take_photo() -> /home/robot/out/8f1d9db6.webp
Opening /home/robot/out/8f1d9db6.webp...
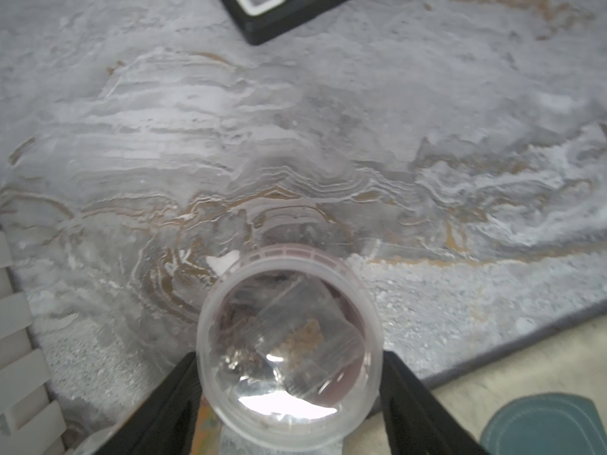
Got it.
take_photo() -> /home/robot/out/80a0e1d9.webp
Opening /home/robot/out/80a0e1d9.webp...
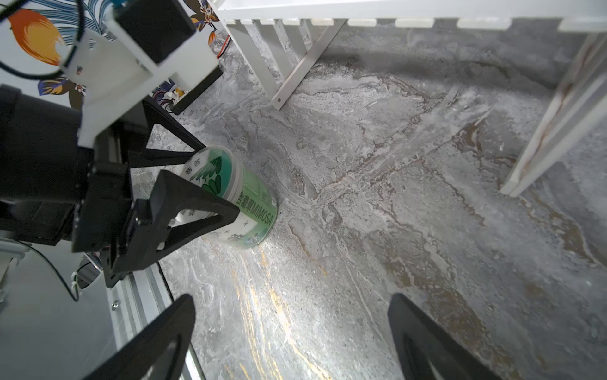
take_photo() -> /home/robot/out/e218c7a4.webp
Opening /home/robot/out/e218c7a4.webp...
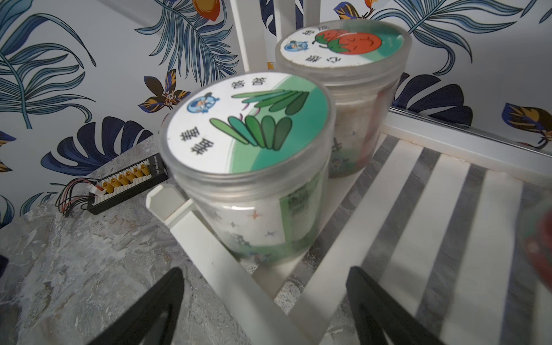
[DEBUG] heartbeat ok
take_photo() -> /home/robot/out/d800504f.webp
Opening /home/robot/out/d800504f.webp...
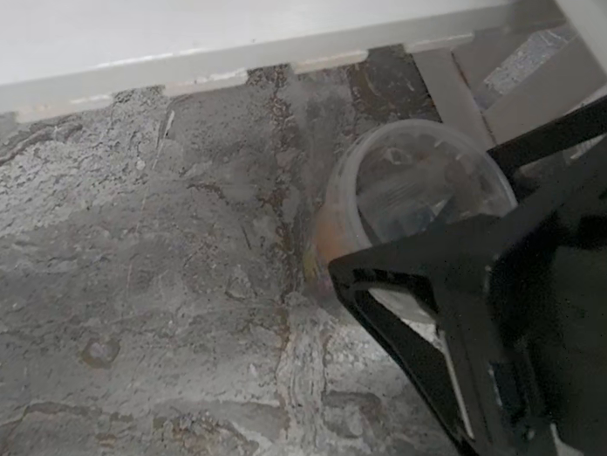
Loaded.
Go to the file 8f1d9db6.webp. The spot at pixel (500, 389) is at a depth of 5.7 inches.
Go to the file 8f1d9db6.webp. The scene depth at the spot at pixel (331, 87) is 5.7 inches.
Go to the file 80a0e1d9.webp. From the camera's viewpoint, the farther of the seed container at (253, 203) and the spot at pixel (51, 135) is the seed container at (253, 203).
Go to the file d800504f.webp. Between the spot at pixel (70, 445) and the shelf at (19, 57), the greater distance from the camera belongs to the spot at pixel (70, 445).
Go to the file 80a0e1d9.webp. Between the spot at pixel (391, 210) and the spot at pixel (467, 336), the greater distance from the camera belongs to the spot at pixel (391, 210).
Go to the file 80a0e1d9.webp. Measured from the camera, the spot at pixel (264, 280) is 9.0 inches away.
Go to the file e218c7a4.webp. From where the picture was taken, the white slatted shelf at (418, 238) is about 5.0 inches away.
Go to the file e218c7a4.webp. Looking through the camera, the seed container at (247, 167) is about 2.8 inches away.
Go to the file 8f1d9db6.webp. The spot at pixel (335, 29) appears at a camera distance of 5.6 inches.
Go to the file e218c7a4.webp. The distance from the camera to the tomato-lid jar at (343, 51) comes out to 4.6 inches.
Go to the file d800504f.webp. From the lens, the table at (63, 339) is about 8.6 inches away.
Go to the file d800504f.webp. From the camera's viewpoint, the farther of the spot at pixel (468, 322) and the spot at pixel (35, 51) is the spot at pixel (468, 322).
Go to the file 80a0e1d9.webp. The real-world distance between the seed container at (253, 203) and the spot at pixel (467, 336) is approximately 7.8 inches.
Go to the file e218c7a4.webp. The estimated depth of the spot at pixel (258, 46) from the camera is 5.5 inches.
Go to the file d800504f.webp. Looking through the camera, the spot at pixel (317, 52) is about 5.1 inches away.
